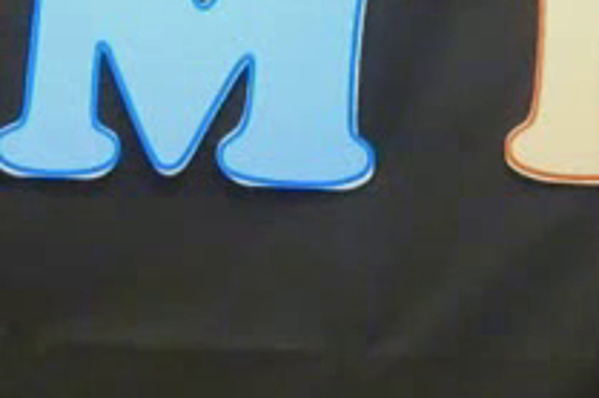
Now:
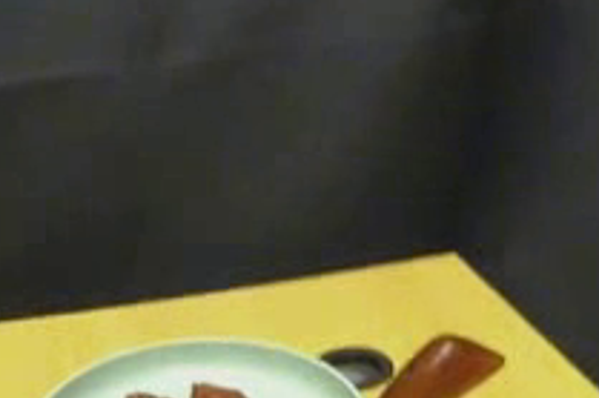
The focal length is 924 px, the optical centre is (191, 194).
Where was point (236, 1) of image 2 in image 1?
[455, 303]
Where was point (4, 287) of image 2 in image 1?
out of view
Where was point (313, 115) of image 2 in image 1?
out of view
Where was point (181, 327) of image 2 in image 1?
out of view
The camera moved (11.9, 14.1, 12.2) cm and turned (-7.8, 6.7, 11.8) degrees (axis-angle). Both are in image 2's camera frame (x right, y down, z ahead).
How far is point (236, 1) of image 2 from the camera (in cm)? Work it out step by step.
Match in image 1: (455, 303)
Lens distortion: too large to triangulate
Depth by eye ~ 75.8 cm
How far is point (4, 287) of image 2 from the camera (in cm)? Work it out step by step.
Match in image 1: out of view, so can't triangulate
Depth by eye ~ 79.0 cm
